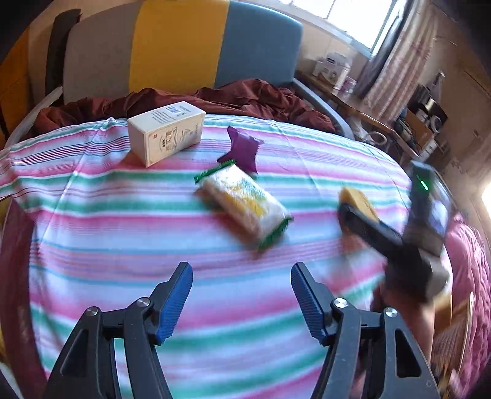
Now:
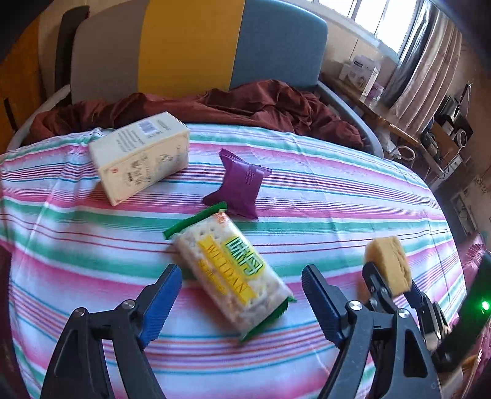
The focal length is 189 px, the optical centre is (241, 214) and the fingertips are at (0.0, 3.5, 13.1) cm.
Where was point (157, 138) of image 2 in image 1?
[184, 117]
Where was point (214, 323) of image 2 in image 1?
[237, 238]
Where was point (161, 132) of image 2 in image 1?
[185, 113]
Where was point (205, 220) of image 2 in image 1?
[223, 169]
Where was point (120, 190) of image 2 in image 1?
[155, 153]
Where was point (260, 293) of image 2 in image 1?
[268, 211]
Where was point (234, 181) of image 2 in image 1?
[240, 146]
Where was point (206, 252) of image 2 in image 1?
[228, 187]
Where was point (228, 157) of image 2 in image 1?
[234, 131]
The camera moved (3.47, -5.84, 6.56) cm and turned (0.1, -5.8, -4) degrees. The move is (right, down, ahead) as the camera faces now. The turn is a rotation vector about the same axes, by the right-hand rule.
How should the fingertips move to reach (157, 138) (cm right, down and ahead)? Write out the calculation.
Match in image 1: (184, 117)
Lens distortion: noticeable, but triangulation still works here
Without the rotation = (184, 117) rotated by (-0.1, 5.8, 4) degrees = (211, 117)
Disparity in x = 211 - 157 = 54 px
Pixels from centre = 211 - 241 = -30 px
Depth = (focal length * move right - pixels from centre * move ahead) / disparity = (189 * 3.47 - (-30) * 6.56) / 54 = (655.83 - (-196.8)) / 54 = 852.63 / 54 = 15.8 cm
Right of the camera ~ -8.0 cm
Down from the camera ~ -7.2 cm
From the fingertips = (right, down, depth) - fingertips = (-8.0, -7.2, 15.8) - (0.0, 3.5, 13.1) = (-8.0, -10.7, 2.7) cm
Would the fingertips close on that exact spot? no
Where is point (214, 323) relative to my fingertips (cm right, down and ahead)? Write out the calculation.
Match in image 1: (237, 238)
Lens distortion: too large to triangulate
Estimated depth ~ 12.6 cm
Right of the camera ~ -2.0 cm
Down from the camera ~ 8.4 cm
From the fingertips = (right, down, depth) - fingertips = (-2.0, 8.4, 12.6) - (0.0, 3.5, 13.1) = (-2.0, 4.9, -0.5) cm
Would the fingertips close on that exact spot? no
